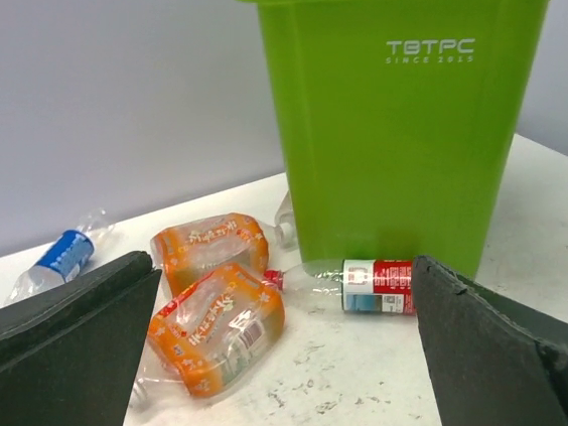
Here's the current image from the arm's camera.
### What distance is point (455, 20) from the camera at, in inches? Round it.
About 14 inches from the camera.

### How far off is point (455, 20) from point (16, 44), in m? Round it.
0.56 metres

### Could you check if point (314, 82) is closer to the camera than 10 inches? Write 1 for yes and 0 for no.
0

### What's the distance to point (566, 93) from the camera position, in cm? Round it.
82 centimetres or so.

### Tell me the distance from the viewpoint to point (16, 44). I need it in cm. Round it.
The camera is 59 centimetres from point (16, 44).

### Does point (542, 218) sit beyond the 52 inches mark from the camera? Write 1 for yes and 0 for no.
0

